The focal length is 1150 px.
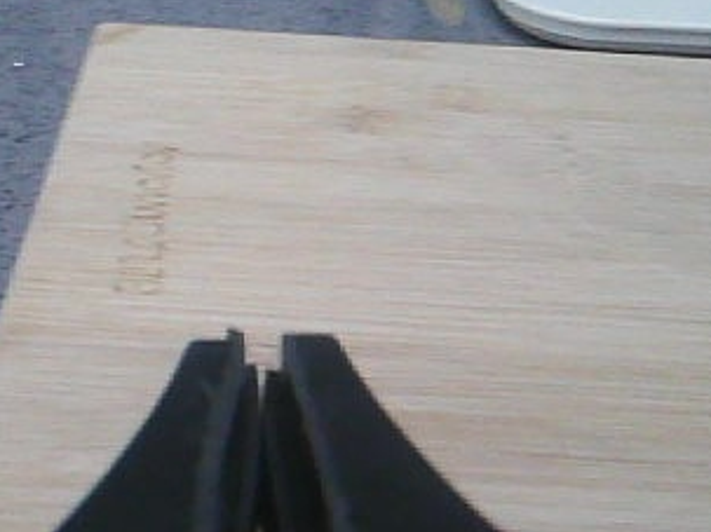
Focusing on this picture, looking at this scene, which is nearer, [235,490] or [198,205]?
[235,490]

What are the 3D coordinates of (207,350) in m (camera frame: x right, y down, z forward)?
(-0.015, 0.009, 0.119)

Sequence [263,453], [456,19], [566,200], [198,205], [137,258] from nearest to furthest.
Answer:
[263,453]
[137,258]
[198,205]
[566,200]
[456,19]

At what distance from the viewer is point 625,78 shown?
364mm

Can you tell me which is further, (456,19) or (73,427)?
(456,19)

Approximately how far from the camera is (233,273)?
24.6cm

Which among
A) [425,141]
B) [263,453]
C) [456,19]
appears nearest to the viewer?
[263,453]

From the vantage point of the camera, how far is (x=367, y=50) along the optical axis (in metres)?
0.364

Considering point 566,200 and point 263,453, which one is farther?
point 566,200

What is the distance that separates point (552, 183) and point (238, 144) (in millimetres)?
81

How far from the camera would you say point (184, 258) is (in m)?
0.248

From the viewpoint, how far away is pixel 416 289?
0.249 metres

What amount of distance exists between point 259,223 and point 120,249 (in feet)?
0.111

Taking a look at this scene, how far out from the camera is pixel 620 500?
20.2 centimetres

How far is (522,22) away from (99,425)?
27.7cm

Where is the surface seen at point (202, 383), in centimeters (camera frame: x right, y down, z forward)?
(-1.5, 1.1, 11.1)

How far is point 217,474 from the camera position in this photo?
93 mm

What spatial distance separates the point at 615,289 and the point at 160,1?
244 mm

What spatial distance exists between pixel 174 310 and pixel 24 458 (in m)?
0.050

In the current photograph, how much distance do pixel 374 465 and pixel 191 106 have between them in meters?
0.234

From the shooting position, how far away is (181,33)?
1.183ft

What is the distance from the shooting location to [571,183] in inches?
11.77

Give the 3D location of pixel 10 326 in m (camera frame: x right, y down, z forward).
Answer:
(-0.067, 0.012, 0.221)
